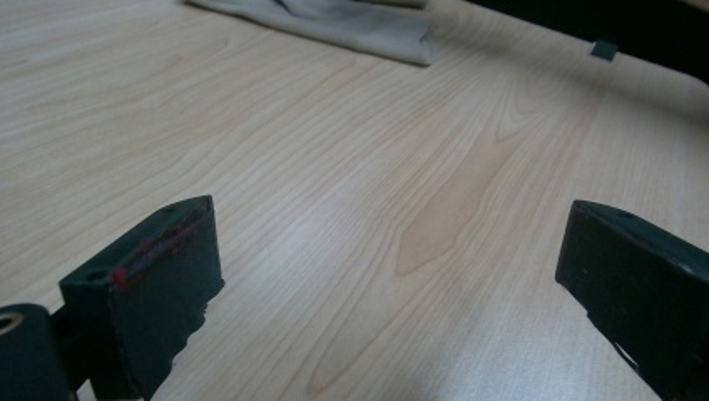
Q1. Looking at this photo, what's the depth of the spot at (186, 276)?
(A) 4 cm (B) 29 cm (C) 8 cm (D) 15 cm
A1. C

Q2. How far does the spot at (186, 276) sit from the spot at (651, 246)?
(A) 9 cm (B) 15 cm
A2. A

Q3. 25 cm: is the spot at (410, 219) farther than that from the camera?
(A) No (B) Yes
A3. A

Q4. From the camera, how far is the spot at (651, 246)?
(A) 16 cm (B) 4 cm (C) 11 cm (D) 7 cm
A4. D

